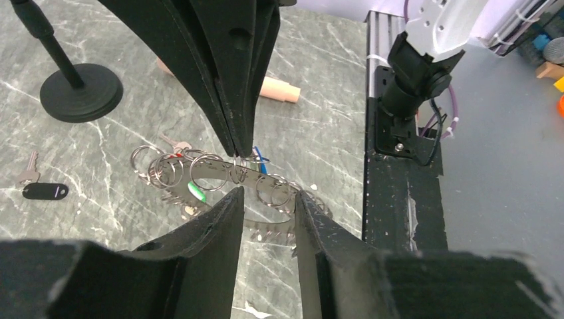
### With respect to the black round-based stand seen at (77, 106), does the small black-tagged key seen at (38, 191) appear down or up in the frame?
down

### Will the fingertips stop short of the black round-based stand seen at (77, 106) if the gripper is pushed forward 10 centimeters?
yes

### gripper left or right of the small black-tagged key seen at (38, 191)?
right

